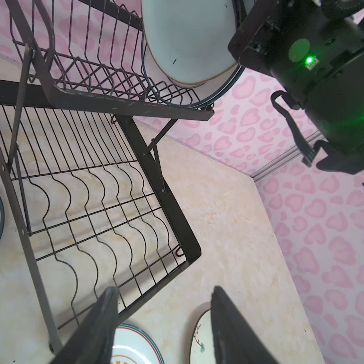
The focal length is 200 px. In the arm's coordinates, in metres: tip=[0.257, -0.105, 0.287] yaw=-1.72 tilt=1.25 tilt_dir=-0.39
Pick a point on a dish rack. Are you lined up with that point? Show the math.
Dish rack: pixel (180, 216)
Where the gripper would land if it went straight down: (41, 340)
Gap right in the picture ≈ 0.199 m
Gap up in the picture ≈ 0.212 m
Picture right, in the arm's axes = (cos(yaw), sin(yaw)) = (cos(-1.72), sin(-1.72)) = (-0.149, -0.989)
Picture up, in the arm's axes = (-sin(yaw), cos(yaw)) = (0.989, -0.149)
Move = gap right × picture right + gap up × picture up = 0.199 × (-0.149, -0.989) + 0.212 × (0.989, -0.149) = (0.180, -0.228) m
Goal = tip + move = (0.257, -0.105) + (0.180, -0.228) = (0.437, -0.333) m
Length of the move = √(0.180² + (-0.228)²) = 0.290 m
Lined up (within 0.02 m)? 0.290 ≥ 0.02, so no
